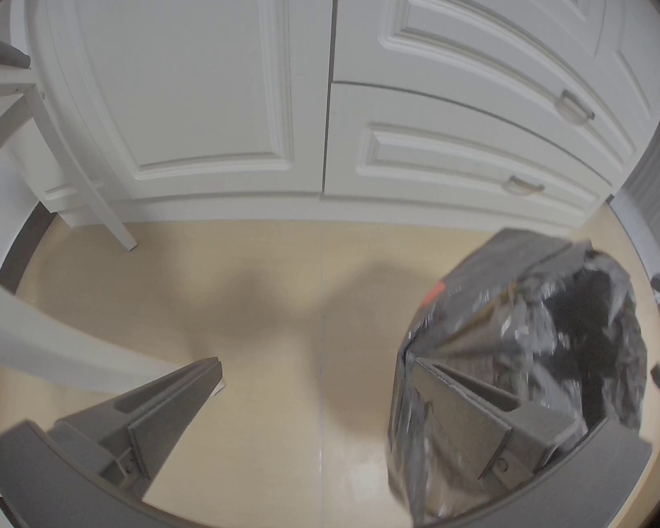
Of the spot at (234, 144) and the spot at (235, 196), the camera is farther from the spot at (235, 196).
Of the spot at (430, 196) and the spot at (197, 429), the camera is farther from the spot at (430, 196).
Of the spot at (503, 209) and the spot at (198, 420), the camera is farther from the spot at (503, 209).
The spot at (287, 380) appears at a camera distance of 273mm.
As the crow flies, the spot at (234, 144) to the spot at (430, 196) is 343mm.
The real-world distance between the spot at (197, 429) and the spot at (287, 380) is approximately 154mm.
